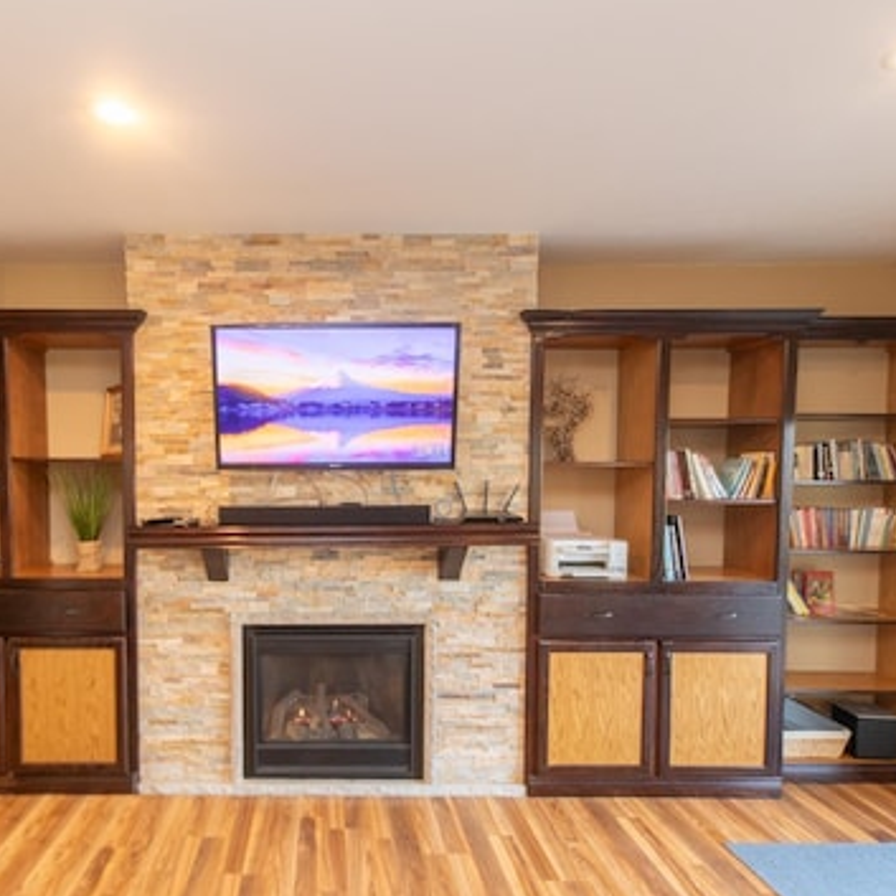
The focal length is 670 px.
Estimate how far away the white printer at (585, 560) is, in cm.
317.2
